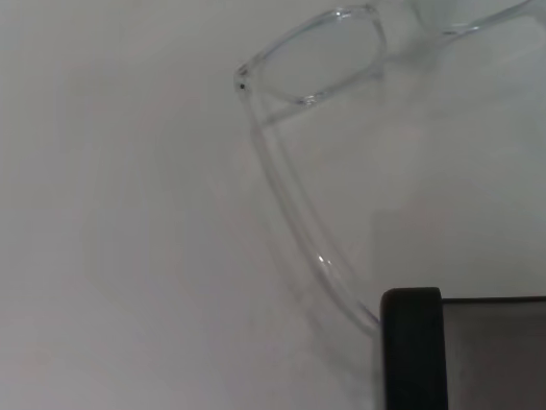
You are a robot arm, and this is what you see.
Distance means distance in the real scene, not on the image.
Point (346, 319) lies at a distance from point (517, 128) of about 0.110 metres.
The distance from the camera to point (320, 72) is 0.323 metres.
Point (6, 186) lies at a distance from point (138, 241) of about 0.116 metres.
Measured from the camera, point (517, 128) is 0.274 metres away.
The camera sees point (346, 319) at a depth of 0.287 metres.
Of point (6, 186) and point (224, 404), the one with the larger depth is point (6, 186).
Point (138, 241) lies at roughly 0.348 metres from the camera.
